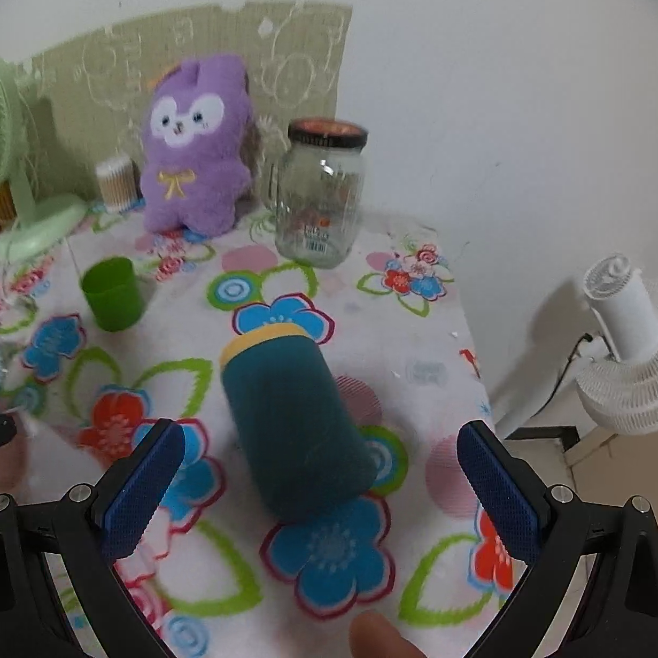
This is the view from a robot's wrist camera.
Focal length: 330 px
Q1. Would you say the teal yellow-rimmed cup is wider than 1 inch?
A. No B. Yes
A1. B

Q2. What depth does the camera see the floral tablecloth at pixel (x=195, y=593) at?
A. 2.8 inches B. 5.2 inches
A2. B

